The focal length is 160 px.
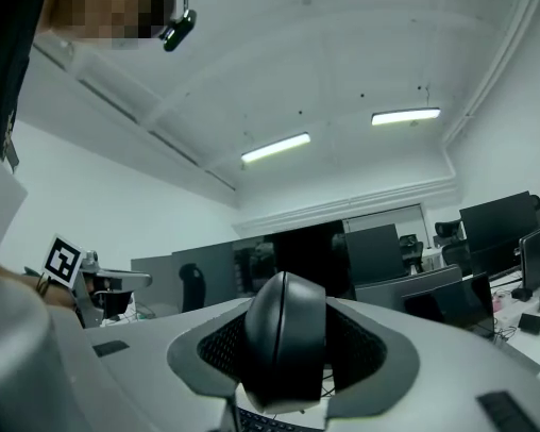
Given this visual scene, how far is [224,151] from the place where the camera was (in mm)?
3290

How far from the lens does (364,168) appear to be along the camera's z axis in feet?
10.508

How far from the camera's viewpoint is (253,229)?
167.83 inches

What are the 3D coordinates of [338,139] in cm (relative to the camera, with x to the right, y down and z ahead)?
(145.0, -166.7, 308.1)

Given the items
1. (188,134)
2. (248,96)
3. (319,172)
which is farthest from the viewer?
(319,172)

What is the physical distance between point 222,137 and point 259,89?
1253 mm

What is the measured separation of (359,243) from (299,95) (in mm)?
2612

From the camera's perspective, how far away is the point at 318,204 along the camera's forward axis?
336.1cm

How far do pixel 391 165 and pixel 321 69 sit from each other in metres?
2.530

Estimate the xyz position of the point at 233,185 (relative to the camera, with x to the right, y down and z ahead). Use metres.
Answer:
(-1.042, -0.851, 4.490)

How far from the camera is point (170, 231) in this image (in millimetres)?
2509

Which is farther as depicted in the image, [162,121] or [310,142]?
[310,142]

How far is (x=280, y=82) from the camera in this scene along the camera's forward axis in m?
2.011

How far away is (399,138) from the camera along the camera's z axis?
110.55 inches

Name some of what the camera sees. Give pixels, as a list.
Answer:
- mouse (283, 338)

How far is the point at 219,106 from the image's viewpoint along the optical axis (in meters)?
2.361

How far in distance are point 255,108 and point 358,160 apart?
8.273ft
